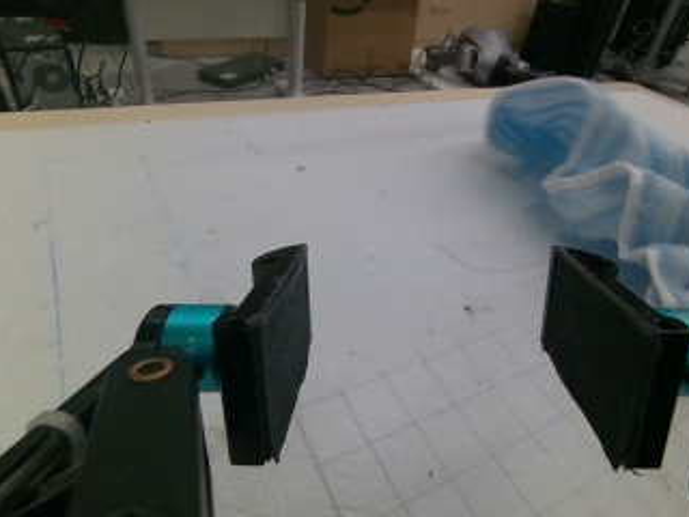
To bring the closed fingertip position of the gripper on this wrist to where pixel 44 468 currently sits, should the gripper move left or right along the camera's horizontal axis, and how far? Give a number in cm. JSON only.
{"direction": "left", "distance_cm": 5.7}

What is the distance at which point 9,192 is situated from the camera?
268 millimetres

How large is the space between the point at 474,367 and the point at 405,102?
329mm

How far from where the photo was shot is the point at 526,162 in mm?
343

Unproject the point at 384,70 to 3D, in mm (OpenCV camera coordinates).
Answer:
(210, -972, 2399)

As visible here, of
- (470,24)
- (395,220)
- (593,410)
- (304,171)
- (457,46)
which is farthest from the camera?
(470,24)

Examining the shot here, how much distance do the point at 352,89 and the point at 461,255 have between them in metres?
2.127

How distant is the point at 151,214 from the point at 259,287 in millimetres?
202

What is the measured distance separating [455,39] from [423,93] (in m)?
2.225

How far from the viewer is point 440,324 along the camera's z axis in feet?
0.717

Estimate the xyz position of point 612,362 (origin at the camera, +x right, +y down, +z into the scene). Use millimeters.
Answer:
(45, 18, 75)

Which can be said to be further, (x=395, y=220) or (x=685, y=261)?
(x=395, y=220)

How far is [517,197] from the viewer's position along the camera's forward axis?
12.66 inches

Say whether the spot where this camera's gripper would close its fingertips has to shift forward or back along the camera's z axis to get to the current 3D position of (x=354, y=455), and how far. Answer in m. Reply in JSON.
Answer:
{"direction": "forward", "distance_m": 0.052}

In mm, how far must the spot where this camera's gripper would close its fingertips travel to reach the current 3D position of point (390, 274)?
131

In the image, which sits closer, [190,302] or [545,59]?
[190,302]

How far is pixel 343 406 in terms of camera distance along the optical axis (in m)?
0.179

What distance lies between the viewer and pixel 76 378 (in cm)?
18.0

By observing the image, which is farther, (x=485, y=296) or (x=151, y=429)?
(x=485, y=296)

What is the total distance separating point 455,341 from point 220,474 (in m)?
0.111

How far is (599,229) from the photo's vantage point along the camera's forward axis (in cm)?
25.4

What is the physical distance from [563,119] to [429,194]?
0.101 metres

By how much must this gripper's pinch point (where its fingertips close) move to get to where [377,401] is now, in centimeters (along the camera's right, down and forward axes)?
(-0.6, 4.8, 7.0)

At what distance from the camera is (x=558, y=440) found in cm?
17.4

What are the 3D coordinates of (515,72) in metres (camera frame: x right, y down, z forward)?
(0.828, -0.900, 2.188)

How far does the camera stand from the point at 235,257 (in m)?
0.242

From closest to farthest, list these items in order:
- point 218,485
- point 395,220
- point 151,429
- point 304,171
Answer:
point 151,429 → point 218,485 → point 395,220 → point 304,171
